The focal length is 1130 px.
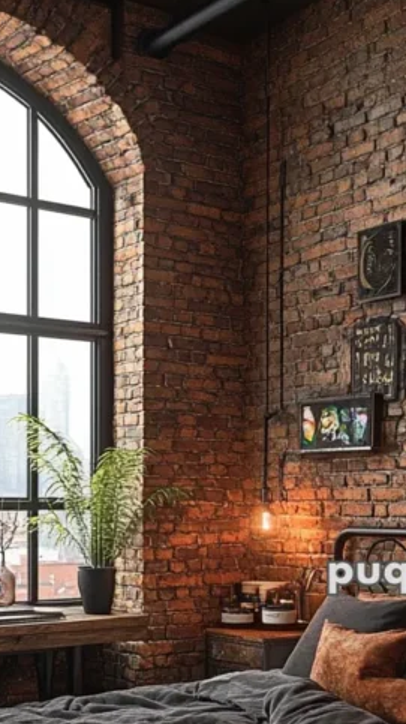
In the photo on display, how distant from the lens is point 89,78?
248 inches

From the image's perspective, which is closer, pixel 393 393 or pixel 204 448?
pixel 393 393

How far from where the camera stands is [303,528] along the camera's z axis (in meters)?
6.04

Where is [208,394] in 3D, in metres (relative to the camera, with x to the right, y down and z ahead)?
(0.04, 0.19, 6.52)

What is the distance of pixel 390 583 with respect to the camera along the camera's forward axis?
5.34m

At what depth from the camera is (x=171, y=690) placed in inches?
176

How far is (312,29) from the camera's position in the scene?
20.8 ft

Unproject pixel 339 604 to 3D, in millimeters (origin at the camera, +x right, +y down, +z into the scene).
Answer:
(585, 1041, 4752)

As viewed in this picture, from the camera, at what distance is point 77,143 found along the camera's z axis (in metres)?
6.63

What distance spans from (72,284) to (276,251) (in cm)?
116

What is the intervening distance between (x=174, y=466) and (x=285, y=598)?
0.98 meters

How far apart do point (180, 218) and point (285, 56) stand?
1057mm

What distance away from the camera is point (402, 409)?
546cm

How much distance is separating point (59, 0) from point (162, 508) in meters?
2.70

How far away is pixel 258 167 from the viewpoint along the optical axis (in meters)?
6.67

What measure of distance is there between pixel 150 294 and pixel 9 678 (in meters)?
2.21

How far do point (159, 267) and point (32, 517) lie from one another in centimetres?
155

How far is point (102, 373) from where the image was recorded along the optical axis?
257 inches

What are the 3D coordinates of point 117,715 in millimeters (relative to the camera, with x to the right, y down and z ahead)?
(-320, 1302, 4067)
